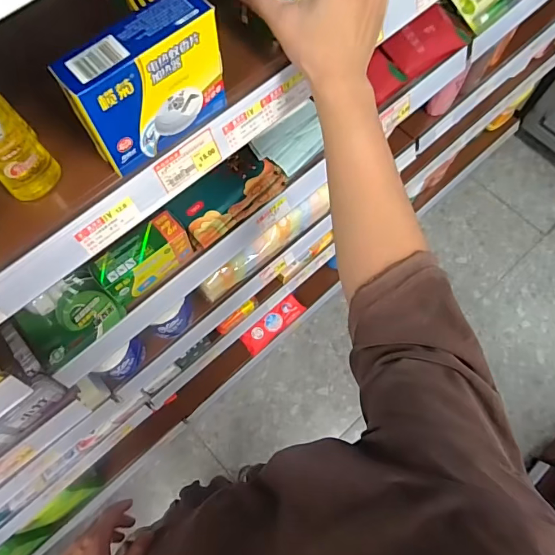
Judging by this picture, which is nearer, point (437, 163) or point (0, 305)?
point (0, 305)

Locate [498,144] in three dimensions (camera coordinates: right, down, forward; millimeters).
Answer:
(1052, -636, 2134)

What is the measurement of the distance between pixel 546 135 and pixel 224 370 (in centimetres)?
179.7

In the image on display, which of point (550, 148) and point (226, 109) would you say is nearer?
point (226, 109)

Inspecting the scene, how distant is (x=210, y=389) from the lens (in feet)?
5.09

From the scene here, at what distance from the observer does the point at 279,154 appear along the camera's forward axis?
67.3 centimetres

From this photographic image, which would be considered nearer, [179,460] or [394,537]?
[394,537]

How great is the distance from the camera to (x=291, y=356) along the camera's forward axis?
1.76 m

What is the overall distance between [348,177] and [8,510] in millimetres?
1158

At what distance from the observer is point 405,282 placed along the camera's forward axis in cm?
38.0

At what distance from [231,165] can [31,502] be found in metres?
1.01

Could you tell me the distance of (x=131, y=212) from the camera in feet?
1.36

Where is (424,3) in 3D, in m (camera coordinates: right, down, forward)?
(0.172, -0.324, 0.527)

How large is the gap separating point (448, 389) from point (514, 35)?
46.27 inches

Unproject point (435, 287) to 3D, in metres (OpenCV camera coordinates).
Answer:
(0.133, 0.009, 0.370)

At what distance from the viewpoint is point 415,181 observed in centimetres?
148.9

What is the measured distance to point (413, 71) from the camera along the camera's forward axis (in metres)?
0.74

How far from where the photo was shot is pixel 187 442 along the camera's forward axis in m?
1.56

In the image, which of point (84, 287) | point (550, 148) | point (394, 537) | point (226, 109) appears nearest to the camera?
point (394, 537)

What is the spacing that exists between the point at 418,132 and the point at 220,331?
725 mm

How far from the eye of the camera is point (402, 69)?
0.73 m

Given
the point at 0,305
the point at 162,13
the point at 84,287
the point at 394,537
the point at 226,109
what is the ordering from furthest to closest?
1. the point at 84,287
2. the point at 226,109
3. the point at 0,305
4. the point at 162,13
5. the point at 394,537

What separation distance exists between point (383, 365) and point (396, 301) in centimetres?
5.7
